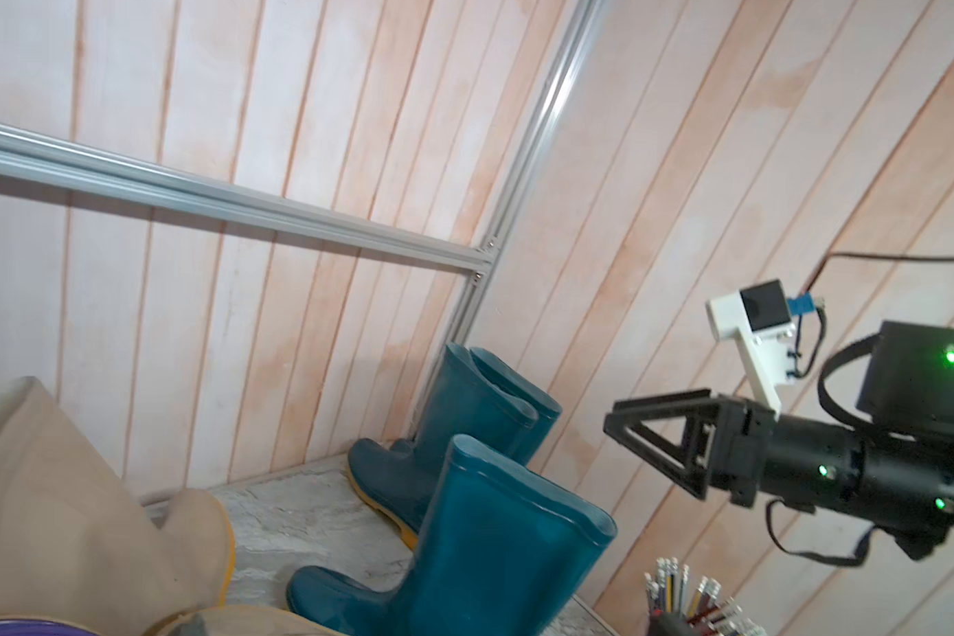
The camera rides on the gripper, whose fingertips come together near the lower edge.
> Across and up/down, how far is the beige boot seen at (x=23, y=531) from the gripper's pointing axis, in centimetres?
Aligning the claw with the beige boot seen at (x=23, y=531) in the tool frame takes 23.2 cm to the left and 10.8 cm down.
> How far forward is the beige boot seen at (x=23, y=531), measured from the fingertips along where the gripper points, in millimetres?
For the fingertips to be even with the beige boot seen at (x=23, y=531), the arm must advance 137 mm.
